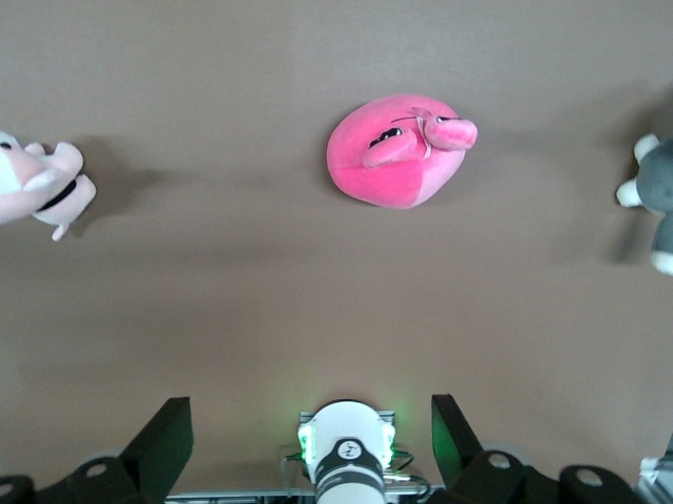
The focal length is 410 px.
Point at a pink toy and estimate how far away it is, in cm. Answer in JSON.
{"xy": [398, 147], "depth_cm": 46.3}
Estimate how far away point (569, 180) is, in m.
0.649
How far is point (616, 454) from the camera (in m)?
0.852
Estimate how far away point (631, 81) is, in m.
0.600
